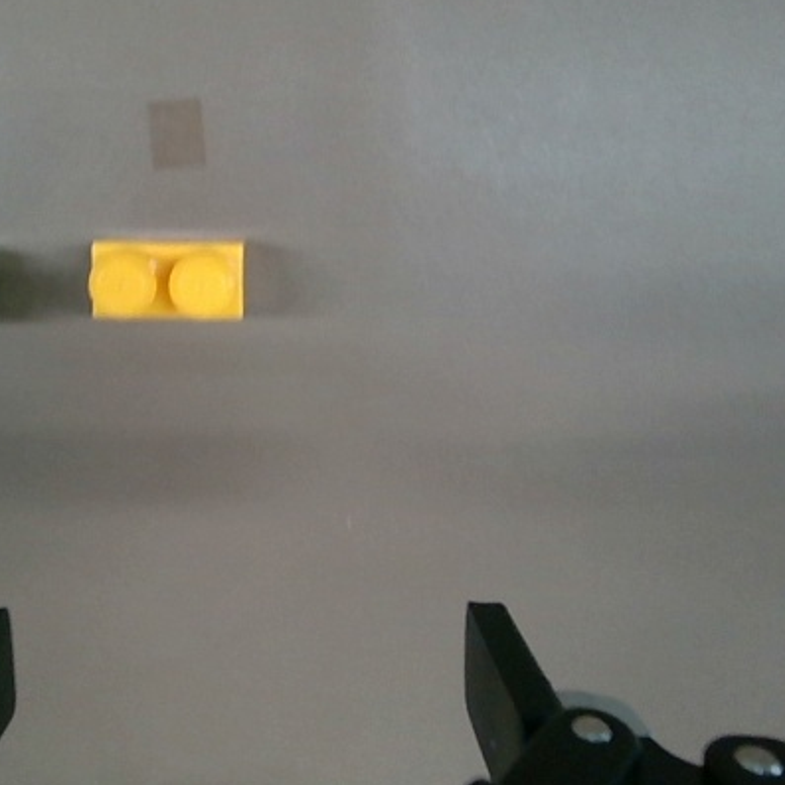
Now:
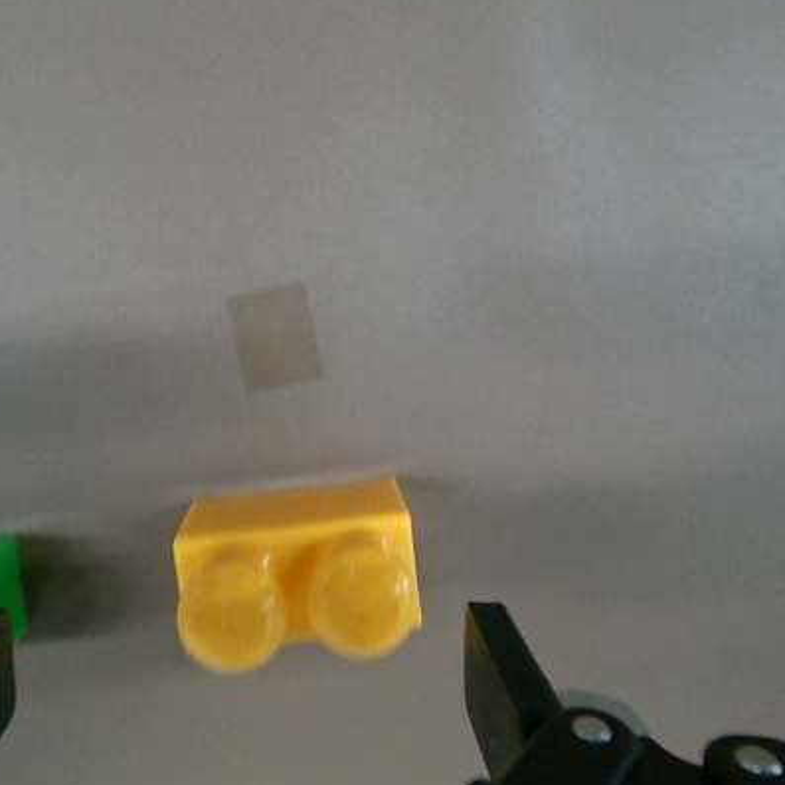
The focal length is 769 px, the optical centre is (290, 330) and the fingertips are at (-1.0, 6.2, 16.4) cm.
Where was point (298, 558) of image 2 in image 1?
[169, 261]
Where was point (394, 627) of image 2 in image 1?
[221, 303]
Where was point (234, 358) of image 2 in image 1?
[147, 145]
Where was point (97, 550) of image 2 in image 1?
[40, 264]
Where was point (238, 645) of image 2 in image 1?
[124, 298]
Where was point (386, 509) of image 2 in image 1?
[230, 244]
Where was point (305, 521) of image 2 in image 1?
[178, 244]
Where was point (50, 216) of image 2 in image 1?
[29, 29]
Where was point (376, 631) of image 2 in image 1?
[209, 302]
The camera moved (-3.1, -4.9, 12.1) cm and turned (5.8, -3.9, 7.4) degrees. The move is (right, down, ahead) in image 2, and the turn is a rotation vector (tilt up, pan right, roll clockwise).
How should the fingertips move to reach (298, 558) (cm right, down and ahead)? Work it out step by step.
Same point in image 1: (169, 261)
Lens distortion: small
Corrected for the turn = (169, 261) rotated by (-5.8, 3.9, -7.4) degrees = (220, 352)
Parallax in y = 352 - 558 = -206 px
Pixels from centre = 352 - 330 = 22 px
Depth = (focal length × move down - pixels from centre × move ahead) / parallax = (769 × (-4.9) - 22 × 12.1) / (-206) = (-3768.1 - 266.2) / (-206) = -4034.3 / (-206) = 19.6 cm
Right of the camera = (x - centre x) × depth / focal length = (298 - 290) × 19.6 / 769 = 0.2 cm
Down from the camera = (y - centre y) × depth / focal length = (558 - 330) × 19.6 / 769 = 5.8 cm
Offset = (right, down, depth) - fingertips = (0.2, 5.8, 19.6) - (-1.0, 6.2, 16.4) = (1.2, -0.4, 3.2) cm
Is that point where the fingertips would close? no
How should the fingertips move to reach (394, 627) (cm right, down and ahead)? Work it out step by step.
Same point in image 1: (221, 303)
Lens distortion: small
Corrected for the turn = (221, 303) rotated by (-5.8, 3.9, -7.4) degrees = (275, 386)
Parallax in y = 386 - 627 = -241 px
Pixels from centre = 386 - 330 = 56 px
Depth = (focal length × move down - pixels from centre × move ahead) / parallax = (769 × (-4.9) - 56 × 12.1) / (-241) = (-3768.1 - 677.6) / (-241) = -4445.7 / (-241) = 18.4 cm
Right of the camera = (x - centre x) × depth / focal length = (394 - 290) × 18.4 / 769 = 2.5 cm
Down from the camera = (y - centre y) × depth / focal length = (627 - 330) × 18.4 / 769 = 7.1 cm
Offset = (right, down, depth) - fingertips = (2.5, 7.1, 18.4) - (-1.0, 6.2, 16.4) = (3.5, 0.9, 2.0) cm
Is that point where the fingertips would close? no
